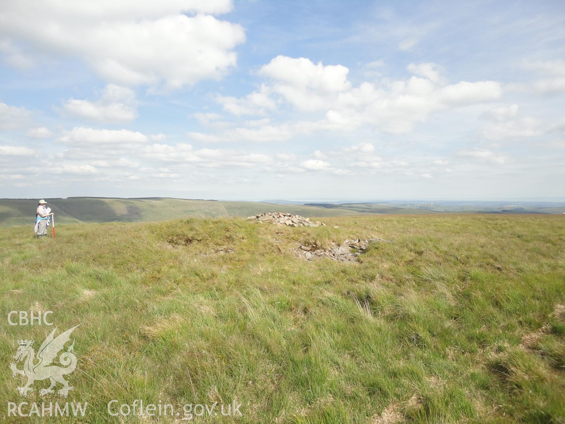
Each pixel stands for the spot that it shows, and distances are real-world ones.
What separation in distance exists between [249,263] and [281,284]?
295 cm

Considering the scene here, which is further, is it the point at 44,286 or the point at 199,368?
the point at 44,286

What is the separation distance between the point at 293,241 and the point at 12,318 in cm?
1186

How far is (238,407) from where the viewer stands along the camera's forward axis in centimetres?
340

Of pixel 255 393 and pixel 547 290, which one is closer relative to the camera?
pixel 255 393

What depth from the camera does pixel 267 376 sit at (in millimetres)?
4020

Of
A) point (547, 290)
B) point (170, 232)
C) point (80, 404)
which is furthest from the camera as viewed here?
point (170, 232)

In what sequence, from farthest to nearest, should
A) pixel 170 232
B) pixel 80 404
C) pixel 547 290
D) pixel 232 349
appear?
1. pixel 170 232
2. pixel 547 290
3. pixel 232 349
4. pixel 80 404

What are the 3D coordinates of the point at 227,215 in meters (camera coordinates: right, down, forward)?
(-4.41, 0.25, 19.89)

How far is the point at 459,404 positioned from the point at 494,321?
3.05 meters

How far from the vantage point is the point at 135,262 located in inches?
424

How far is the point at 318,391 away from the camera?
143 inches

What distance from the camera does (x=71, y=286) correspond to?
27.9 feet

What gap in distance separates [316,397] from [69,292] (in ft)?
28.0

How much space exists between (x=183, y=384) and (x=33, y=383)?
229cm

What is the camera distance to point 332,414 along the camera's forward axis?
3.19 m

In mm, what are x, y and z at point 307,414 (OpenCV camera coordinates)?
(326, 2686, 3279)

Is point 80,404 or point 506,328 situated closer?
point 80,404

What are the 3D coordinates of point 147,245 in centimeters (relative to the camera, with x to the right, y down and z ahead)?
(-683, 168, 1253)

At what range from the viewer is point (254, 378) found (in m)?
3.96

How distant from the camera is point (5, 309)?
661 centimetres

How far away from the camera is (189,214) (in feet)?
64.4

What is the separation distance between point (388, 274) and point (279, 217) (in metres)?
13.1
